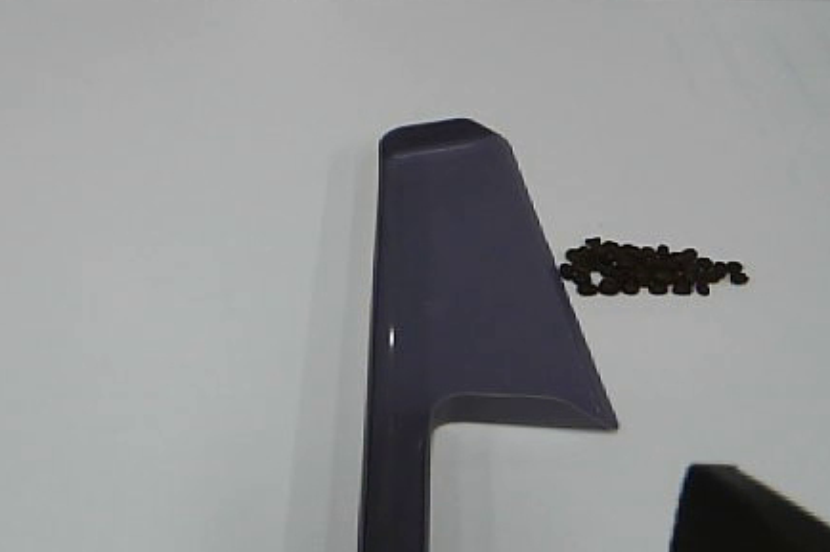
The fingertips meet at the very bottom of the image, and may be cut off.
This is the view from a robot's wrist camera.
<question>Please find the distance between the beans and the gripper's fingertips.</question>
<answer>Around 423 mm.</answer>
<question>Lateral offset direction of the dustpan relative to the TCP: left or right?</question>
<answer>Right.</answer>
